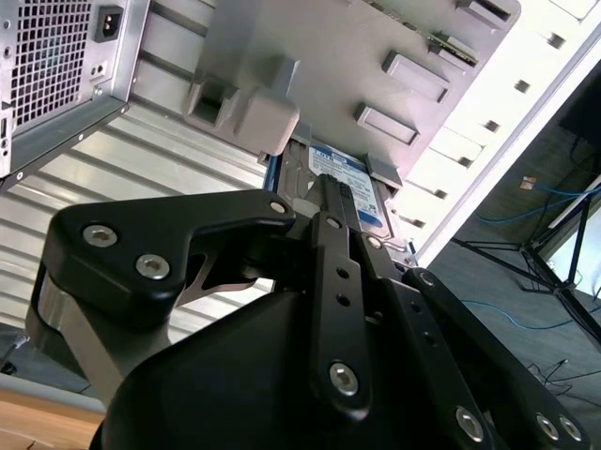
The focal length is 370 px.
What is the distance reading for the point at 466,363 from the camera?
0.099 metres

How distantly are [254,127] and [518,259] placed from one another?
1.485m

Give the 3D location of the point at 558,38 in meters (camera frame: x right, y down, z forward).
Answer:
(0.212, -0.151, 0.302)

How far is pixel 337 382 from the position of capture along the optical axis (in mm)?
64

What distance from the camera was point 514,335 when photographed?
1648 millimetres

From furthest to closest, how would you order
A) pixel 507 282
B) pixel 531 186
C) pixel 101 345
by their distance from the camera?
1. pixel 507 282
2. pixel 531 186
3. pixel 101 345

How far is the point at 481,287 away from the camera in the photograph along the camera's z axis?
59.45 inches

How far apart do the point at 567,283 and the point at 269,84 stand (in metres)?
1.106

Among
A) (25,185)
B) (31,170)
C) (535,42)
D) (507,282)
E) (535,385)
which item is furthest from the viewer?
(507,282)

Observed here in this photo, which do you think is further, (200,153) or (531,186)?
(531,186)

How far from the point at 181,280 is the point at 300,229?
53mm

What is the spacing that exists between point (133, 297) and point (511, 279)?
1681mm

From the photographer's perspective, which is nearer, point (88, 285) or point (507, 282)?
point (88, 285)

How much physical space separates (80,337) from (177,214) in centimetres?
3.4

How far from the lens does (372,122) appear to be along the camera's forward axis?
327 millimetres

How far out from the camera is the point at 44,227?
414 millimetres

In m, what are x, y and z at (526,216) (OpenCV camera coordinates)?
(0.816, -0.025, 1.327)

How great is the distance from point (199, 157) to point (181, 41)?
104 mm

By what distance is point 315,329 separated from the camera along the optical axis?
2.90 inches

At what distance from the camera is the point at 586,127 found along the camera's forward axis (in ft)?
3.548

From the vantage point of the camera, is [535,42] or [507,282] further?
[507,282]

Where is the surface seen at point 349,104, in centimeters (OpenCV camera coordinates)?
(4.4, -10.4, 32.6)

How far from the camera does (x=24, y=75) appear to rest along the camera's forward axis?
20.2cm
